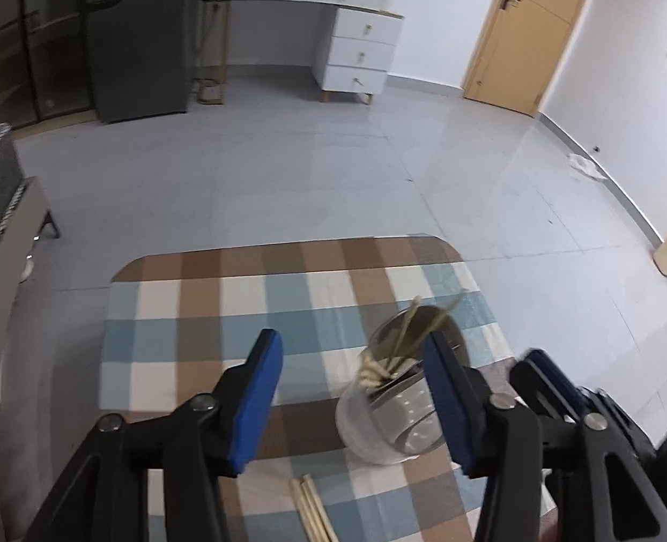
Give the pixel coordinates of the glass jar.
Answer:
(390, 424)

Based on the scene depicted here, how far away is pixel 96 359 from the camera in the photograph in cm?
66.1

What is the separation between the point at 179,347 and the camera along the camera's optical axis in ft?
1.279

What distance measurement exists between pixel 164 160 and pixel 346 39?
1.027m

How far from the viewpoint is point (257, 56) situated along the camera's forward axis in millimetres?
1714

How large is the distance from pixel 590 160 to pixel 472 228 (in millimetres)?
1913

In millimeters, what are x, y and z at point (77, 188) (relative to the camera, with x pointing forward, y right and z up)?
(987, -1018, 308)

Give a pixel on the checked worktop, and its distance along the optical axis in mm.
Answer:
(180,301), 430 mm

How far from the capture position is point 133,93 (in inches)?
47.45

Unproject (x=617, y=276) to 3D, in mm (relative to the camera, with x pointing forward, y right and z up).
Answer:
(1216, 1429, -44)

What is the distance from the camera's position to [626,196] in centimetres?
173.1

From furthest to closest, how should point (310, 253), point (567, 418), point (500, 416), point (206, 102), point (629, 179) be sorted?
point (629, 179) > point (206, 102) > point (310, 253) > point (567, 418) > point (500, 416)

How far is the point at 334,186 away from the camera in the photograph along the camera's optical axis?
1208 mm

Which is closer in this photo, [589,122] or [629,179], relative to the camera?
[629,179]

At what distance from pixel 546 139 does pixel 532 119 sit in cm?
40.9

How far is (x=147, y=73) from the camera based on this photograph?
3.798ft

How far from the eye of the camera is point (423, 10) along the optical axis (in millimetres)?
1606

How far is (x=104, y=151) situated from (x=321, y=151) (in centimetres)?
99.5

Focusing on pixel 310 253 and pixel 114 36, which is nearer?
pixel 310 253
